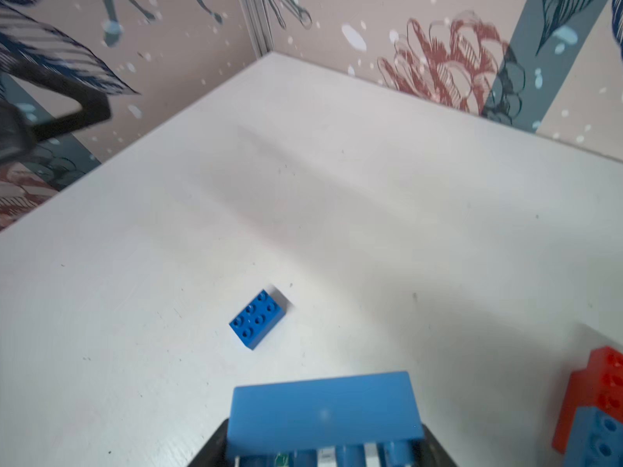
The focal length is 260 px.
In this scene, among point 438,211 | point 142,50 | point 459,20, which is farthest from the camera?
point 142,50

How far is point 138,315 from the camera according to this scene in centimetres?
32.8

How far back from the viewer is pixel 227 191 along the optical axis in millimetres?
415

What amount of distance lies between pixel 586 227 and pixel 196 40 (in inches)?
29.55

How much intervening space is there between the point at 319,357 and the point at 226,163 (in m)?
0.329

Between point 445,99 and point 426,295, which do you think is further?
point 445,99

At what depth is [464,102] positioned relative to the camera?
453 millimetres

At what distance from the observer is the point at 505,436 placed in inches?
8.20

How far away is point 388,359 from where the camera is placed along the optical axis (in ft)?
0.833

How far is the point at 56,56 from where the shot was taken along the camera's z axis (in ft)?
1.487

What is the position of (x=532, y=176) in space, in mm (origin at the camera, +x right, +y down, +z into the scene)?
(300, -72, 336)

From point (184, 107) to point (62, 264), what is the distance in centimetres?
40.0

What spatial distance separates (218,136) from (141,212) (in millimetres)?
183

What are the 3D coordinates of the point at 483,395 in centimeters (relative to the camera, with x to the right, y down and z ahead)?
(15.4, 13.5, 22.5)

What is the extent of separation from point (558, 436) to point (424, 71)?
0.509m

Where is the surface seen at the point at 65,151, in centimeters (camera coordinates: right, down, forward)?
(-45.8, -14.3, 51.5)

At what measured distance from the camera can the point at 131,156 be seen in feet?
1.668

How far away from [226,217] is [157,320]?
0.147 m

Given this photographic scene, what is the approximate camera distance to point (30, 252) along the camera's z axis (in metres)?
0.415

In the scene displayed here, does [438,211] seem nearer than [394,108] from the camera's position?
Yes

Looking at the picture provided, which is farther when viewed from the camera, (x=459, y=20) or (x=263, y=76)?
(x=263, y=76)

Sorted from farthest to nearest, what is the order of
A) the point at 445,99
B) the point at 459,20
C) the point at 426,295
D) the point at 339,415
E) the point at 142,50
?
the point at 142,50 > the point at 445,99 > the point at 459,20 > the point at 426,295 > the point at 339,415

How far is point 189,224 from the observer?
0.393 m
